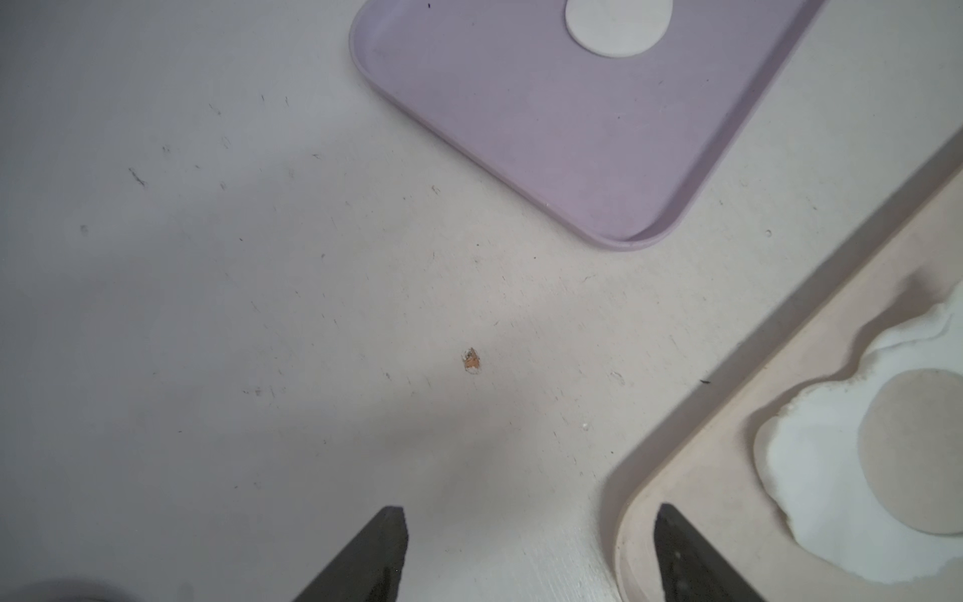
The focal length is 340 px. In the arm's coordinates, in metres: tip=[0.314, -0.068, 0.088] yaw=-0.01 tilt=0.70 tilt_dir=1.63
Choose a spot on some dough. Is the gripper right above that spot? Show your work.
Dough: pixel (812, 469)
Where the gripper would land: (500, 455)
Offset right in the picture: about 0.142 m
Offset up in the picture: about -0.005 m
Picture right, in the arm's axes = (cos(yaw), sin(yaw)) = (cos(-0.01), sin(-0.01)) = (1.000, -0.010)
Picture up, in the arm's axes = (-sin(yaw), cos(yaw)) = (0.010, 1.000)
Move = offset right * picture right + offset up * picture up = 0.142 * (1.000, -0.010) + (-0.005) * (0.010, 1.000) = (0.142, -0.006) m
Target = tip + move = (0.314, -0.068) + (0.142, -0.006) = (0.456, -0.074) m
Distance to move = sqrt(0.142^2 + (-0.006)^2) = 0.142 m
Lined up (within 0.02 m)? 0.142 >= 0.02, so no
